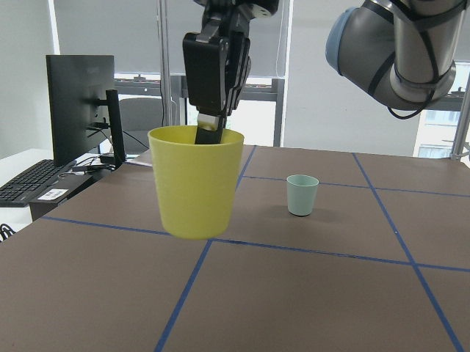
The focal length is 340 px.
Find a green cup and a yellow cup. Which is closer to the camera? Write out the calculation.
Green cup: pixel (302, 186), depth ≈ 79.9 cm
Yellow cup: pixel (196, 175), depth ≈ 26.1 cm
Compare the depths: 26.1 < 79.9
Closer to the camera: yellow cup
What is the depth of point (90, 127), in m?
1.19
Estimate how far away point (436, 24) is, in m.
0.37
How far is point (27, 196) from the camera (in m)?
1.08
